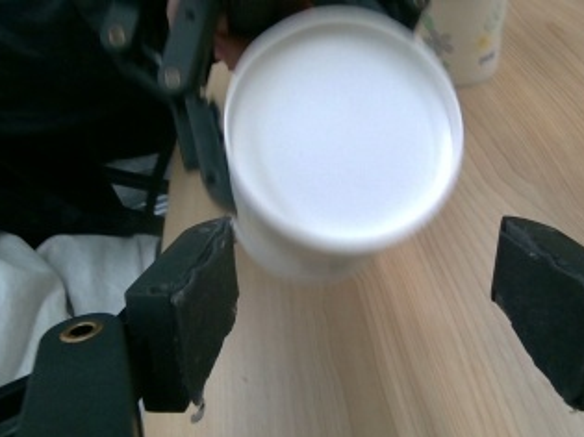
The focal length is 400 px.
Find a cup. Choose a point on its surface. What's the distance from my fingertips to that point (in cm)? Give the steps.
Where the fingertips would meet: pixel (364, 245), depth ≈ 11.2 cm
Cup: pixel (460, 23), depth ≈ 27.1 cm
Ahead = object depth − fingertip depth = 27.1 − 11.2 = 15.9 cm
Right of the fingertips ≈ 7.8 cm
Down from the fingertips ≈ -14.1 cm
Total distance = √(ahead² + right² + down²) = √(15.9² + 7.8² + (-14.1)²) = 22.6 cm
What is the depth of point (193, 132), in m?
0.133
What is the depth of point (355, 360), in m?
0.211
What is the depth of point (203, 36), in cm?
13.8
